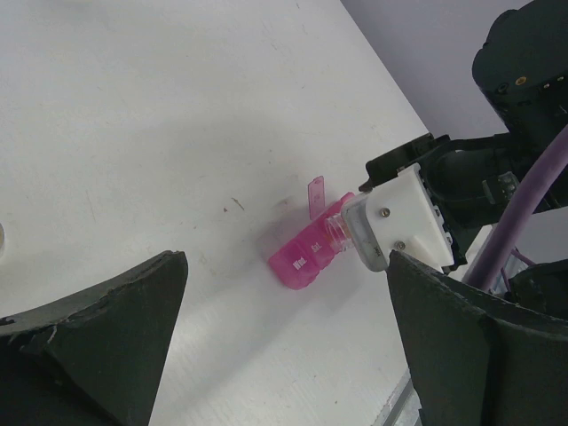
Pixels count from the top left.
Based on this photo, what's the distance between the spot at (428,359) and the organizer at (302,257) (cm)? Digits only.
20.5

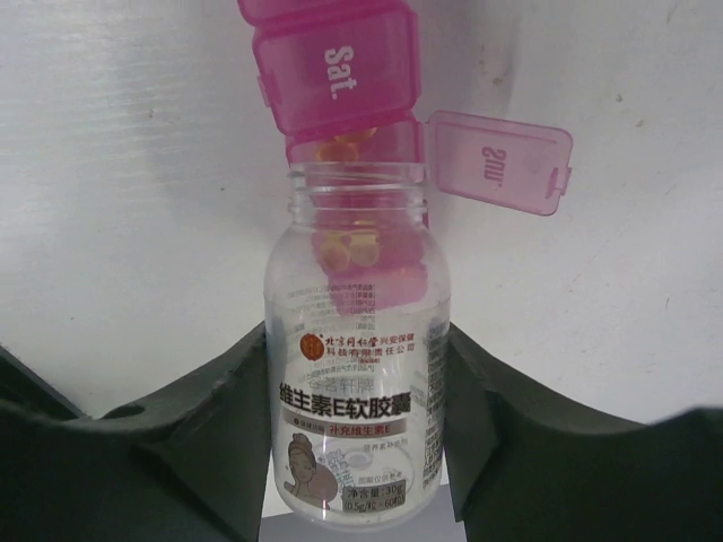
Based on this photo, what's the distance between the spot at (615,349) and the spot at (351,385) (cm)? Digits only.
25.5

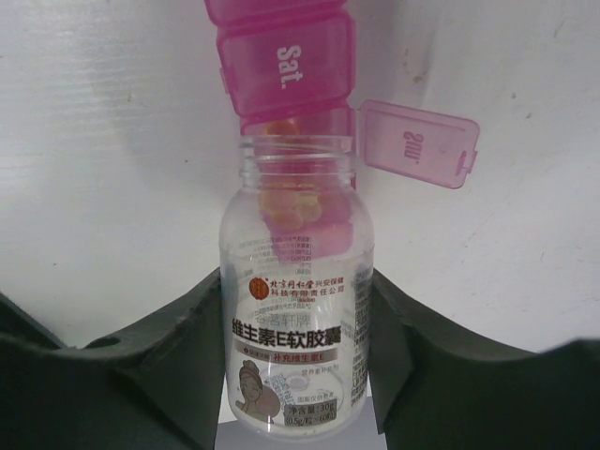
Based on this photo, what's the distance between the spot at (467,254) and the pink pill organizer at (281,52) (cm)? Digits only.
19.8

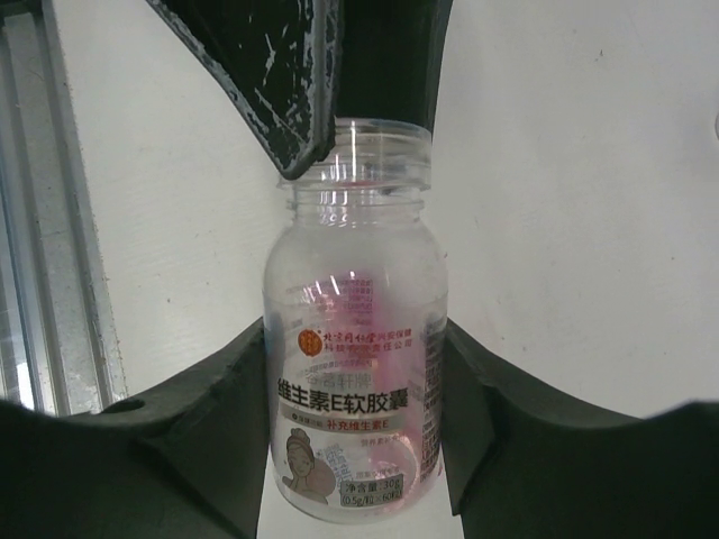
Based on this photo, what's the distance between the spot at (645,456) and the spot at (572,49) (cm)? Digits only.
38.8

